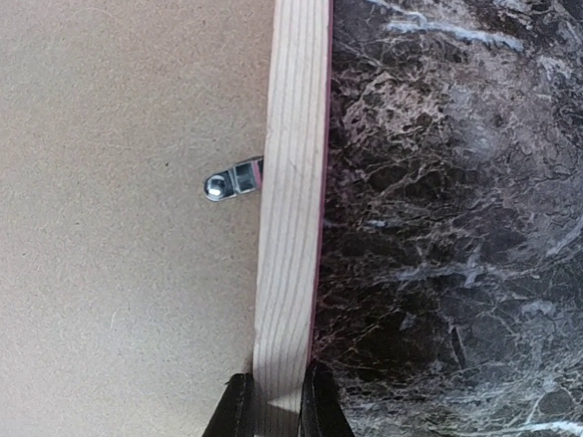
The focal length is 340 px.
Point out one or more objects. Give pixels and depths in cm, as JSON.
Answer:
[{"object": "backing board", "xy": [117, 224], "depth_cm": 10.1}, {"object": "metal turn clip", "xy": [233, 182], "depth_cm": 9.5}]

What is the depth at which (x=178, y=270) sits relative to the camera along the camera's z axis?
10.0cm

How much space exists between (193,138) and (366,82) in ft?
0.18

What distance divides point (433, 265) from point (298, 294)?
43 millimetres

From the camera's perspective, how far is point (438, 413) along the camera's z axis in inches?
3.96

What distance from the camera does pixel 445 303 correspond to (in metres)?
0.10

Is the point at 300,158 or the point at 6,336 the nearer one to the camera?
the point at 300,158

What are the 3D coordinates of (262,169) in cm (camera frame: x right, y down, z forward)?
(-0.8, -1.3, 9.3)

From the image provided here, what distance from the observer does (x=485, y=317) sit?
96mm

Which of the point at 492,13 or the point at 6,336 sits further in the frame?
the point at 6,336

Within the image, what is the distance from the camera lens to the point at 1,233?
10.7 cm

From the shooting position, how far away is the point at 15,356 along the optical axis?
11.2cm

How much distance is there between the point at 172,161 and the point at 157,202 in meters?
0.01

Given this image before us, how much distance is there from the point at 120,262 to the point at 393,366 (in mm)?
96

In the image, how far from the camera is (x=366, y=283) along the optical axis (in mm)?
101

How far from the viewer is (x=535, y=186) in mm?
90

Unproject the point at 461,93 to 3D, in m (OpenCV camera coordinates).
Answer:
(0.053, -0.038, 0.091)

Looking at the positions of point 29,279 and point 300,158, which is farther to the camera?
point 29,279
